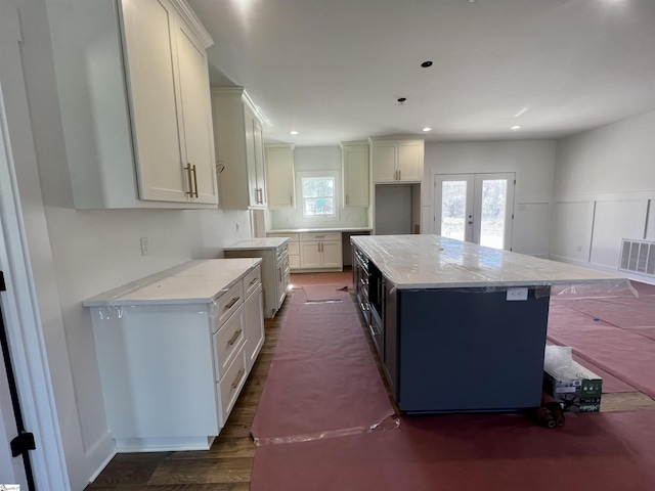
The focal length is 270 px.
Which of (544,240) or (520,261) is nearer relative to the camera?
(520,261)

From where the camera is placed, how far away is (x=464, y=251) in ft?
8.16

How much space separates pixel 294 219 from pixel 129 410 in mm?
4769

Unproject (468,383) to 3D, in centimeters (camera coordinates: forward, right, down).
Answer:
(164, 85, 83)

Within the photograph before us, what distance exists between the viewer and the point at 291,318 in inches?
126

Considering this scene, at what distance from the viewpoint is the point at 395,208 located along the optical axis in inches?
231

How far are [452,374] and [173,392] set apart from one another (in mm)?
1578

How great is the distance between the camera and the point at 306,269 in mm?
5477

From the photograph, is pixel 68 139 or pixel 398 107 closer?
pixel 68 139

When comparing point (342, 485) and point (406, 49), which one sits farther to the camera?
point (406, 49)

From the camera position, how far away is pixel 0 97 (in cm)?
97

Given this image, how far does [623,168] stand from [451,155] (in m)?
2.65

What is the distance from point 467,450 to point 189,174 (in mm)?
2287

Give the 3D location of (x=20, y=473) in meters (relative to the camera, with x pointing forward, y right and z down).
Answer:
(1.14, -1.29, 0.96)

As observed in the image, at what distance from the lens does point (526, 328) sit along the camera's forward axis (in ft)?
5.26

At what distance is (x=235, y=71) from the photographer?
263 cm

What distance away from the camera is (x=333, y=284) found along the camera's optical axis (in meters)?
4.57

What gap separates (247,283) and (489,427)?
5.85 feet

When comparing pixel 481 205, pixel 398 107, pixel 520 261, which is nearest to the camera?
pixel 520 261

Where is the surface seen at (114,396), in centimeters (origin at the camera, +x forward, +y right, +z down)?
(143, -112, 79)

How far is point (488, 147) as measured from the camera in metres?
5.71

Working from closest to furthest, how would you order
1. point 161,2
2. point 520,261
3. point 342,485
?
point 342,485, point 161,2, point 520,261

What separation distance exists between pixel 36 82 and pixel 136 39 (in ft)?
1.53
